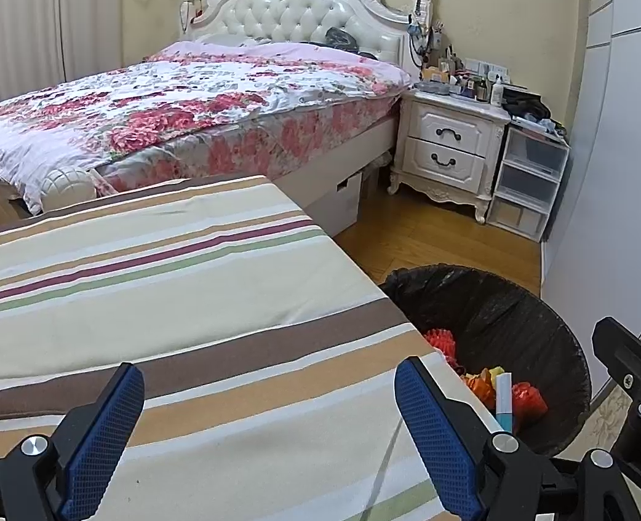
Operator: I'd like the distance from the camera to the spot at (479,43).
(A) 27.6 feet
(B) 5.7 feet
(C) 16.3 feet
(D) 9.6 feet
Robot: B
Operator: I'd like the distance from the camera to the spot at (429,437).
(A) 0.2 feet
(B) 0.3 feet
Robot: B
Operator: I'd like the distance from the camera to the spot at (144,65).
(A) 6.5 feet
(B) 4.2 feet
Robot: A
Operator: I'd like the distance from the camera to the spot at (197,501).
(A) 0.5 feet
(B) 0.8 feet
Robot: A
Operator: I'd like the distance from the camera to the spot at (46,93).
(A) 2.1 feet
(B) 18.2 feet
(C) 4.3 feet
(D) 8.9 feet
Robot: C
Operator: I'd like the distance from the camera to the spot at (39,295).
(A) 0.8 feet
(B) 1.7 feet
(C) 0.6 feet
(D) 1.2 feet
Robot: A
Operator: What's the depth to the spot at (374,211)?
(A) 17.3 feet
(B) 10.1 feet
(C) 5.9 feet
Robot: C
